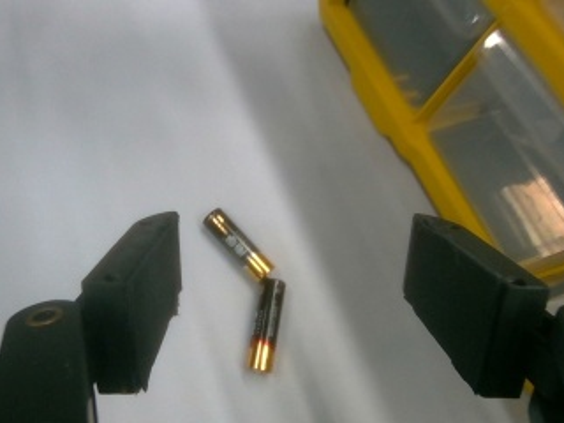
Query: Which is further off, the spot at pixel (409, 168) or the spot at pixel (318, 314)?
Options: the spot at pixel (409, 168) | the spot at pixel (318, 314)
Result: the spot at pixel (409, 168)
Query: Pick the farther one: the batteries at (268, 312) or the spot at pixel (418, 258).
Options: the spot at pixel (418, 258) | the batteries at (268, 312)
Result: the batteries at (268, 312)
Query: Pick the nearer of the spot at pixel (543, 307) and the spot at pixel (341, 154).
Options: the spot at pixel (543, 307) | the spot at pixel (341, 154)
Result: the spot at pixel (543, 307)
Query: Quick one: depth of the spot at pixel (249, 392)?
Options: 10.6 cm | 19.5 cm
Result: 19.5 cm
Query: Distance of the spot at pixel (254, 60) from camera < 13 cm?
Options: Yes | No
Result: No
